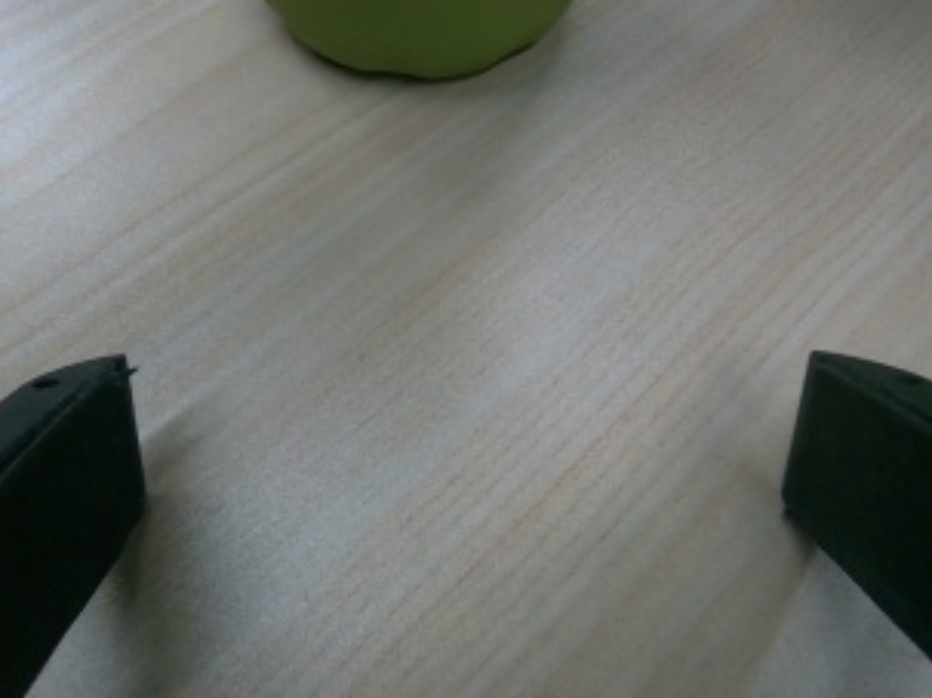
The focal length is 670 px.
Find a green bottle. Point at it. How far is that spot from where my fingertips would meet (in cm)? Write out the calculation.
Where the fingertips would meet: at (469, 367), depth ≈ 11.2 cm
Green bottle: at (419, 13), depth ≈ 11.6 cm
Forward = object depth − fingertip depth = 11.6 − 11.2 = 0.4 cm
Right of the fingertips ≈ -0.8 cm
Down from the fingertips ≈ -6.2 cm
Distance = √(forward² + right² + down²) = √(0.4² + (-0.8)² + (-6.2)²) = 6.3 cm
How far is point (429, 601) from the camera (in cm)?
9.0
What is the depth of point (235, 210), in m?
0.119
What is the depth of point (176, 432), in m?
0.101
